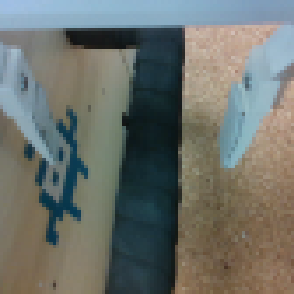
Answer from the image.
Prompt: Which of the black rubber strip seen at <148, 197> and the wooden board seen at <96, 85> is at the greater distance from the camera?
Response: the wooden board

